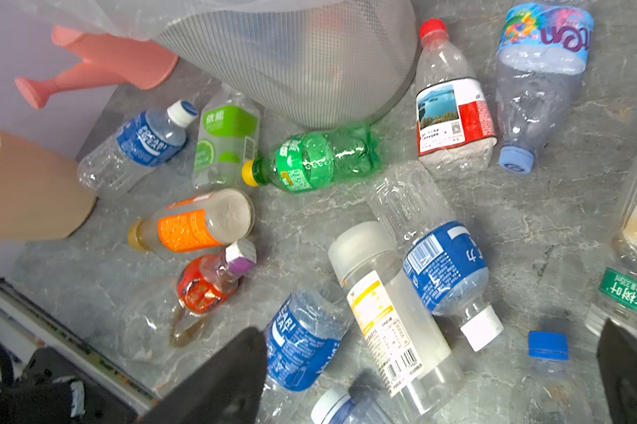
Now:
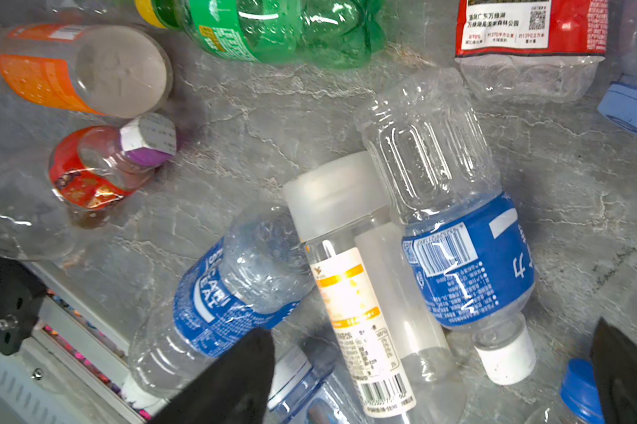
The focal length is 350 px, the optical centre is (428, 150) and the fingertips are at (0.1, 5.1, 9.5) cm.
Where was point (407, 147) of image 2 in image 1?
[395, 201]
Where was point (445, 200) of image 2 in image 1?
[421, 226]
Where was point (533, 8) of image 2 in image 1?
[452, 123]
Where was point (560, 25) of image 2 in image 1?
[468, 128]
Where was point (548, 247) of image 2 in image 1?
[501, 261]
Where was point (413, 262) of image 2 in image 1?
[409, 270]
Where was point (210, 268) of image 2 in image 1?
[283, 308]
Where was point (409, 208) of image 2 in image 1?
[402, 236]
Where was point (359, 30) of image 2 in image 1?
[366, 155]
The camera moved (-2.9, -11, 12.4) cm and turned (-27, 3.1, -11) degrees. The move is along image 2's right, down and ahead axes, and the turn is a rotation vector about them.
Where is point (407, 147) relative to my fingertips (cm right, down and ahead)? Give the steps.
In image 1: (395, 201)
Lens distortion: small
Without the rotation = (395, 201) rotated by (27, -3.1, 11) degrees = (380, 22)
Disparity in y = 22 - 147 = -125 px
Pixels from centre = 22 - 150 = -128 px
Depth = (focal length * move down - pixels from centre * move ahead) / disparity = (350 * (-11) - (-128) * 12.4) / (-125) = (-3850 - (-1587.2)) / (-125) = -2262.8 / (-125) = 18.1 cm
Right of the camera = (x - centre x) * depth / focal length = (407 - 428) * 18.1 / 350 = -1.1 cm
Down from the camera = (y - centre y) * depth / focal length = (147 - 150) * 18.1 / 350 = -0.2 cm
Offset = (right, down, depth) - fingertips = (-1.1, -0.2, 18.1) - (0.1, 5.1, 9.5) = (-1.2, -5.3, 8.6) cm
Would closing now pinch that exact spot? no
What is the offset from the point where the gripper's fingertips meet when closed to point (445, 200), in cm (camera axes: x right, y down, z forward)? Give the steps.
In image 1: (421, 226)
Lens distortion: small
Without the rotation = (421, 226) rotated by (27, -3.1, 11) degrees = (403, 54)
Disparity in y = 54 - 200 = -146 px
Pixels from centre = 54 - 150 = -96 px
Depth = (focal length * move down - pixels from centre * move ahead) / disparity = (350 * (-11) - (-96) * 12.4) / (-146) = (-3850 - (-1190.4)) / (-146) = -2659.6 / (-146) = 18.2 cm
Right of the camera ≈ 0.9 cm
Down from the camera ≈ 2.4 cm
Offset = (right, down, depth) - fingertips = (0.9, 2.4, 18.2) - (0.1, 5.1, 9.5) = (0.8, -2.7, 8.7) cm
Would closing now pinch that exact spot? no
